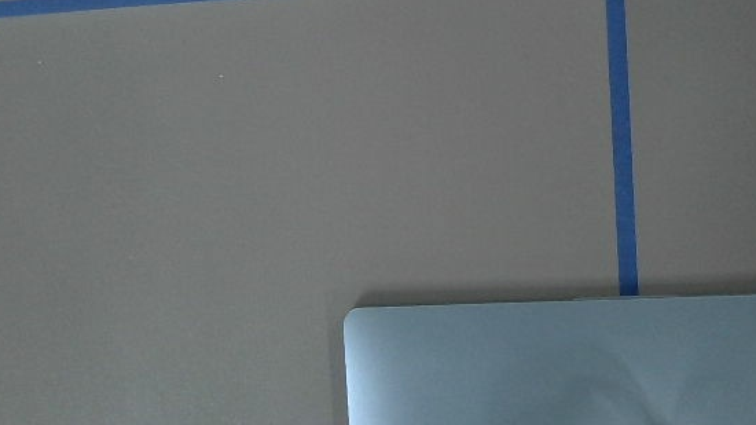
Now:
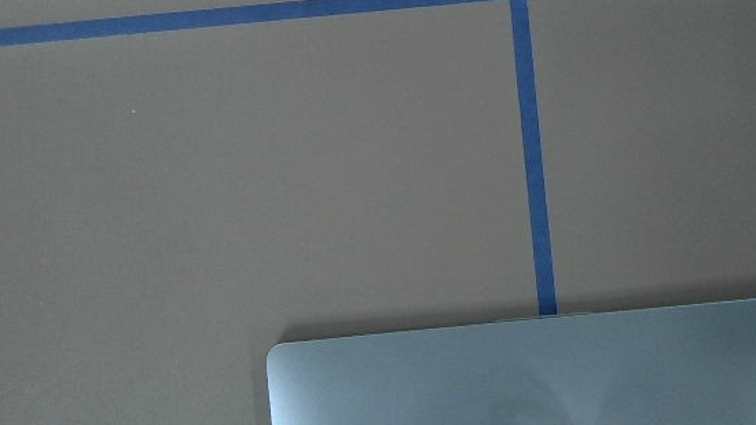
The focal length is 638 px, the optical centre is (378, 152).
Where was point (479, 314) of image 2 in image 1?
[557, 291]
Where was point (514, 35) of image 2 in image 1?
[608, 8]
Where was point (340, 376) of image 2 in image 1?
[415, 343]
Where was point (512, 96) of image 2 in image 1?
[602, 72]
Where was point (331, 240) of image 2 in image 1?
[411, 210]
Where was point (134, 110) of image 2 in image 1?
[222, 75]
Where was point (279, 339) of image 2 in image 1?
[356, 303]
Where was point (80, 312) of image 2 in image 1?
[167, 269]
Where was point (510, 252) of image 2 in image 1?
[592, 230]
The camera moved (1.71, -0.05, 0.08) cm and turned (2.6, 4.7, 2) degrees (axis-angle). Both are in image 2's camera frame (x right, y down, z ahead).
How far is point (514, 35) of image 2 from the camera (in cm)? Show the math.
In image 1: (608, 8)
Lens distortion: small
Corrected for the turn = (608, 8) rotated by (-2.6, -4.7, -2) degrees = (544, 35)
Disparity in x = 544 - 514 = 30 px
Pixels from centre = 544 - 378 = 166 px
Depth = (focal length * move right - pixels from centre * move ahead) / disparity = (638 * 1.71 - 166 * 0.08) / 30 = (1090.98 - 13.28) / 30 = 1077.7 / 30 = 35.9 cm
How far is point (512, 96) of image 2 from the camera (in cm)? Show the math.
In image 1: (602, 72)
Lens distortion: small
Corrected for the turn = (602, 72) rotated by (-2.6, -4.7, -2) degrees = (542, 96)
Disparity in x = 542 - 512 = 30 px
Pixels from centre = 542 - 378 = 164 px
Depth = (focal length * move right - pixels from centre * move ahead) / disparity = (638 * 1.71 - 164 * 0.08) / 30 = (1090.98 - 13.12) / 30 = 1077.86 / 30 = 35.9 cm
